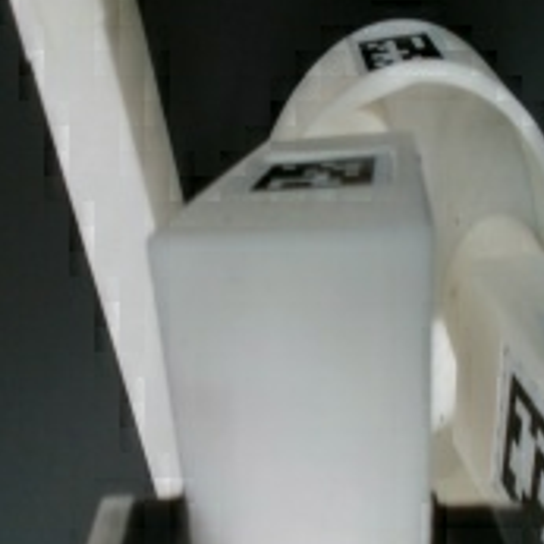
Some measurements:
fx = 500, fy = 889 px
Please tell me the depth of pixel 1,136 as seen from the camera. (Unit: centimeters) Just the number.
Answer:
16.5
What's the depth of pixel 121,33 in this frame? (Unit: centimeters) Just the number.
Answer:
13.5
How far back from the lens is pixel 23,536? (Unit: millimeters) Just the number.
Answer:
211
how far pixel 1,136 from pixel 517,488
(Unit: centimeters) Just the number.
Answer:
16.7
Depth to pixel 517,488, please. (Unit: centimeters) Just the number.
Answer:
13.0
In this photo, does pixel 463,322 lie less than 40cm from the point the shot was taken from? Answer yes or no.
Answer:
yes
